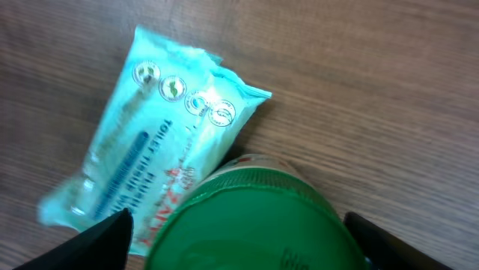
Should the TCP slide left or right to align with the packet? -> left
Vertical misalignment, gripper frame, to the packet: how much and which way, in metres? -> 0.032 meters up
Tell me how much farther the gripper must advance to line up with the packet. In metres, please. -> 0.050 meters
